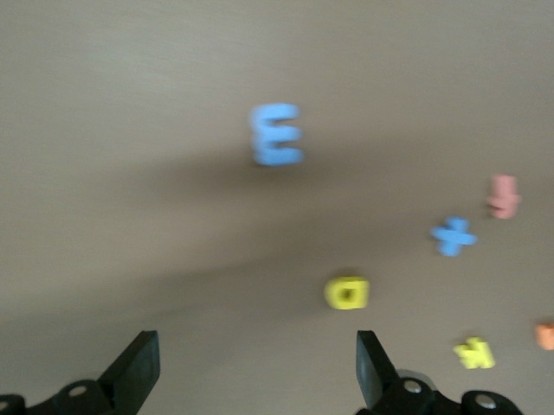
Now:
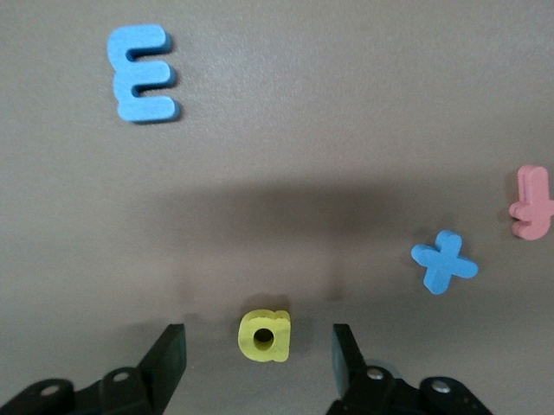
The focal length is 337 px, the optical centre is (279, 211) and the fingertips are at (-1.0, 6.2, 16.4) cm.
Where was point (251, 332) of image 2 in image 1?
[337, 291]
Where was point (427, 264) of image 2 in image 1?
[441, 238]
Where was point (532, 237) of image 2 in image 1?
[504, 217]
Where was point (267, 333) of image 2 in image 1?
[348, 291]
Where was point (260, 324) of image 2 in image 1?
[343, 286]
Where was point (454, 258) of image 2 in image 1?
[459, 233]
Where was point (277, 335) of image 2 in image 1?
[356, 292]
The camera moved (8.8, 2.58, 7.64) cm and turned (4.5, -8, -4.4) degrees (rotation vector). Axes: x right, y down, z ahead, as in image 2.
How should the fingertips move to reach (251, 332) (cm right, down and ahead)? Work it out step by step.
Same point in image 1: (337, 291)
Lens distortion: small
Corrected for the turn = (337, 291) rotated by (-4.5, 8, 4.4) degrees = (381, 329)
Shift in x = 381 − 251 = 130 px
Pixels from centre = 381 − 279 = 102 px
Depth = (focal length × move right − pixels from centre × move ahead) ÷ shift = (337 × 8.8 − 102 × 7.64) ÷ 130 = (2965.6 − 779.28) ÷ 130 = 2186.32 ÷ 130 = 16.8 cm
Right of the camera = (x − centre x) × depth ÷ focal length = (251 − 279) × 16.8 ÷ 337 = -1.4 cm
Down from the camera = (y − centre y) × depth ÷ focal length = (332 − 211) × 16.8 ÷ 337 = 6.0 cm
From the fingertips = (right, down, depth) − fingertips = (-1.4, 6.0, 16.8) − (-1.0, 6.2, 16.4) = (-0.4, -0.2, 0.4) cm
Is that point where the fingertips would close? yes
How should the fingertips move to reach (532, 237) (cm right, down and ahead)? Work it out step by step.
Same point in image 1: (504, 217)
Lens distortion: too large to triangulate
Estimated depth ≈ 15.2 cm
Right of the camera ≈ 11.6 cm
Down from the camera ≈ 1.2 cm
From the fingertips = (right, down, depth) − fingertips = (11.6, 1.2, 15.2) − (-1.0, 6.2, 16.4) = (12.6, -5.0, -1.2) cm
Is that point where the fingertips would close? no
